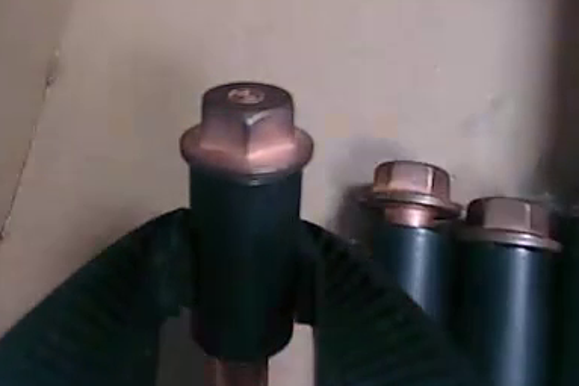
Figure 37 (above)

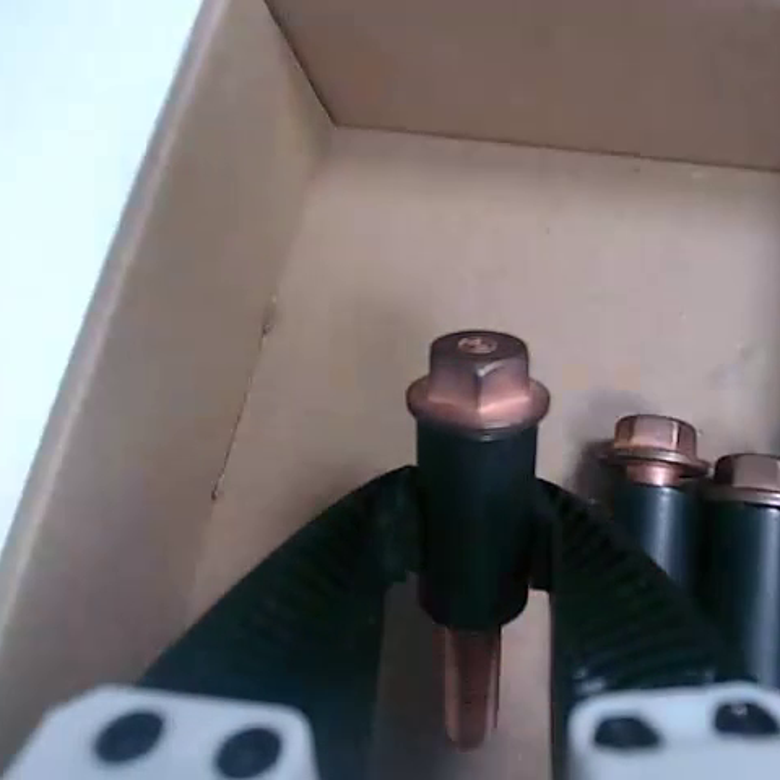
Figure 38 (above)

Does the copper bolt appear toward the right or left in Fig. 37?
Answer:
right
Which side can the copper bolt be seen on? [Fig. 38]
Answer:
right
